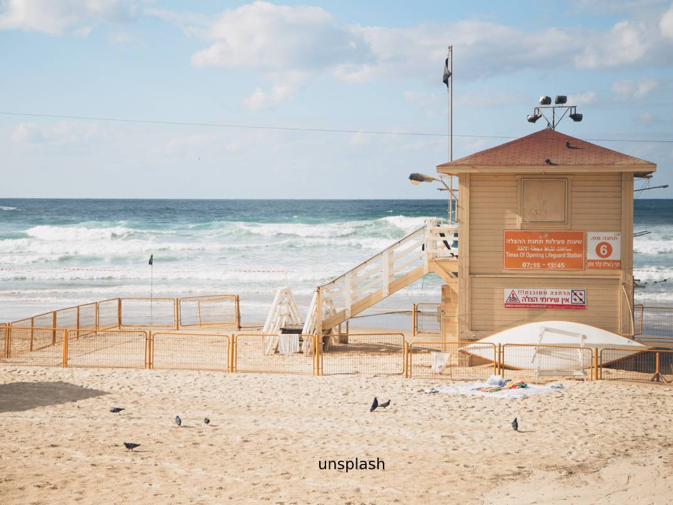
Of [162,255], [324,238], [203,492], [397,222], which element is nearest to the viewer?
[203,492]

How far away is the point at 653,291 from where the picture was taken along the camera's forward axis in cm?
3123

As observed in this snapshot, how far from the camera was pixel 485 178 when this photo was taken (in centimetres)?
1616

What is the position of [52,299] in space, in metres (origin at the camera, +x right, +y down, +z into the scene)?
(-12.05, 2.00, 29.48)

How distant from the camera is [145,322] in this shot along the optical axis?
76.1ft

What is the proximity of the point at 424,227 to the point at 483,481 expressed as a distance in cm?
965

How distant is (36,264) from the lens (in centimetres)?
4467

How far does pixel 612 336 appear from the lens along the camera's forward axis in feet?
49.6

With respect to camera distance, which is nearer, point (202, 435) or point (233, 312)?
point (202, 435)

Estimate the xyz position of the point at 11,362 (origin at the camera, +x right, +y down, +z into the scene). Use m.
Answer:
(-7.79, 2.63, 16.66)

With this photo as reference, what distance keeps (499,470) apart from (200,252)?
4400 centimetres

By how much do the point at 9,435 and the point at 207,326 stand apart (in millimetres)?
11767

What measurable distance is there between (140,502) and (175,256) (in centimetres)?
4174

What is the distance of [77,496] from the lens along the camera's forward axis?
824cm

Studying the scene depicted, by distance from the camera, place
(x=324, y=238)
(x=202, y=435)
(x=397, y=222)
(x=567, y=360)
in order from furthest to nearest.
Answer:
(x=397, y=222)
(x=324, y=238)
(x=567, y=360)
(x=202, y=435)

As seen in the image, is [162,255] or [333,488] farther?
[162,255]

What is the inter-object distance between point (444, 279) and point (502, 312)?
1.82m

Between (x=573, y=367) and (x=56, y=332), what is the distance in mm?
13658

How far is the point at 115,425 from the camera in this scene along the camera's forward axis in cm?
1119

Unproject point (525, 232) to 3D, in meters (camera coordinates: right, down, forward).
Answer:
(4.46, -0.47, 16.14)

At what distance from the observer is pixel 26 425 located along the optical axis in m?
11.1

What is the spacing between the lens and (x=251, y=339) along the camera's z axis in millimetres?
20280
